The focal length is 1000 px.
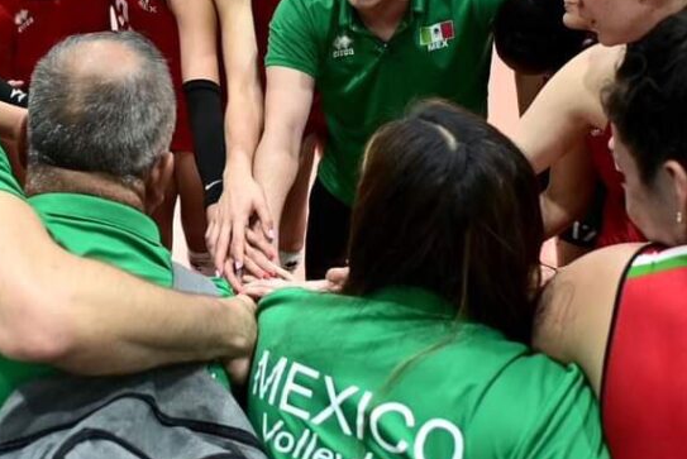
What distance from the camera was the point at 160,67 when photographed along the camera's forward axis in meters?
1.75

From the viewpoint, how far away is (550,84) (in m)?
2.40

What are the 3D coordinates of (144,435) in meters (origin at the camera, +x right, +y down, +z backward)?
(-0.29, 0.30, -1.45)

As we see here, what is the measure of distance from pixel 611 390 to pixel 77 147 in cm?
90

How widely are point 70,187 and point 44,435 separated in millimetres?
443

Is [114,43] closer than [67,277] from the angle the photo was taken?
No

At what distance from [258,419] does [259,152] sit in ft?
4.64

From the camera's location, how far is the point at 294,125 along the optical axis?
2.95 m

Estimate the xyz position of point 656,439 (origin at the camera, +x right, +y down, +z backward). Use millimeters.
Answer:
(409, 275, -1381)

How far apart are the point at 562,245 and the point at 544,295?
1.60m

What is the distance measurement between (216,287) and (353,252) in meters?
0.40

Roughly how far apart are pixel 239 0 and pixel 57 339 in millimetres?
2086

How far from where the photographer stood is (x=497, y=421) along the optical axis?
1393mm

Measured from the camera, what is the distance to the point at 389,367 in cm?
148

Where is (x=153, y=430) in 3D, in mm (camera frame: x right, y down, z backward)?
(-277, 293, -1466)

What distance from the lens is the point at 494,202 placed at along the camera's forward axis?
149 cm

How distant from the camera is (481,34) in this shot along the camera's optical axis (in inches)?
118

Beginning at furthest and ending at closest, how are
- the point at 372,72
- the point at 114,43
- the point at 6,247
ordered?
the point at 372,72
the point at 114,43
the point at 6,247

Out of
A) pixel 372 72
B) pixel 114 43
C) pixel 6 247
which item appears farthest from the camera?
pixel 372 72

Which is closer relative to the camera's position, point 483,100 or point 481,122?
point 481,122

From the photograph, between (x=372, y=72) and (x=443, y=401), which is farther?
(x=372, y=72)

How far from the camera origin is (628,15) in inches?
92.0

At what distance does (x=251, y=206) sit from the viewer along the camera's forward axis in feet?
8.53
